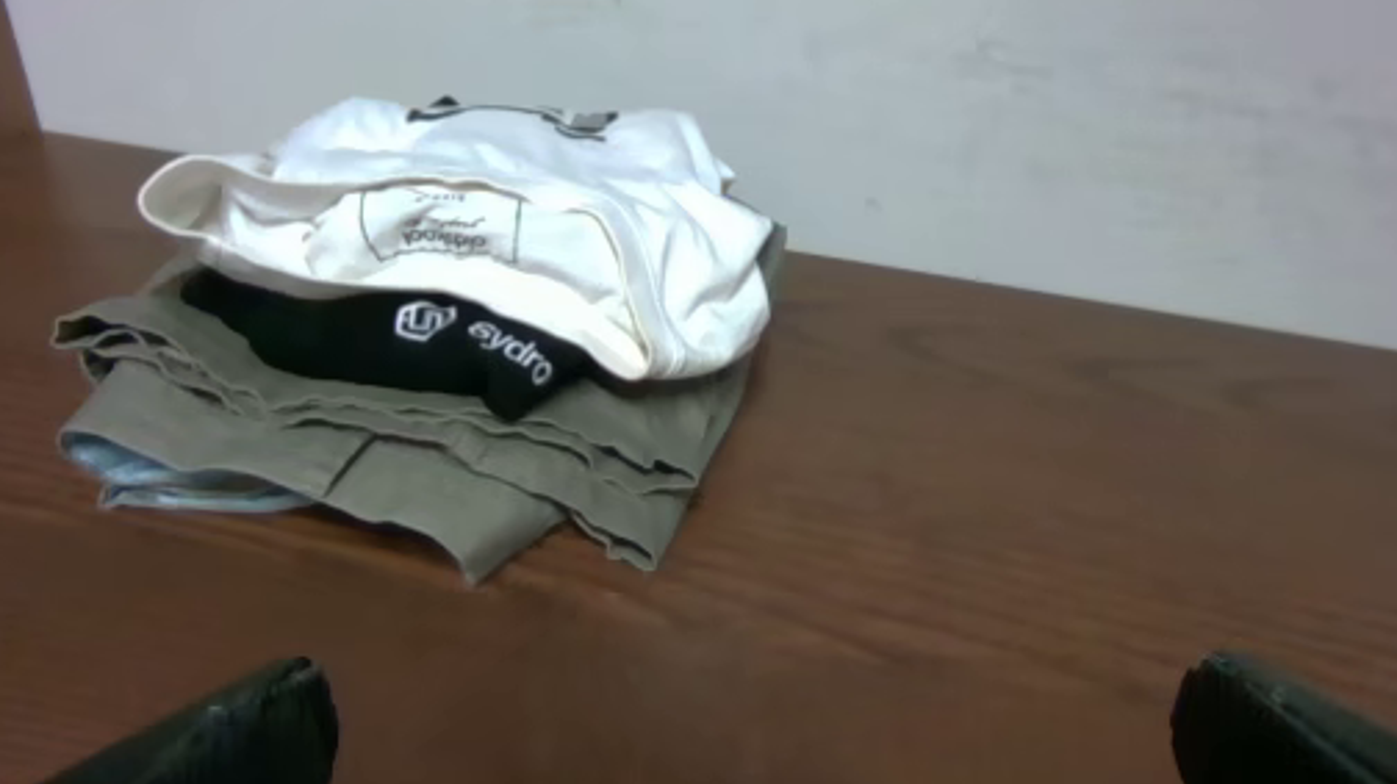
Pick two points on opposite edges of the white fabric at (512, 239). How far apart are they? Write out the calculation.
Real size ≈ 23.4 cm
Edge pixels: (155, 226), (759, 249)
Apparent size = sqrt((759 - 155)^2 + (249 - 226)^2) = 604 px
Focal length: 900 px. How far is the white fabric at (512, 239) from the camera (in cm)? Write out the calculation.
Distance from the camera = focal length * real size / apparent size = 900 * 23.4 / 604 = 34.9 cm
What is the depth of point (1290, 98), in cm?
54.2
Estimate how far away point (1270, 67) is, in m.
0.534
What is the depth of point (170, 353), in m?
0.329
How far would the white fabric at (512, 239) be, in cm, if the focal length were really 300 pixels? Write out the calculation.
Distance from the camera = focal length * real size / apparent size = 300 * 23.4 / 604 = 11.6 cm
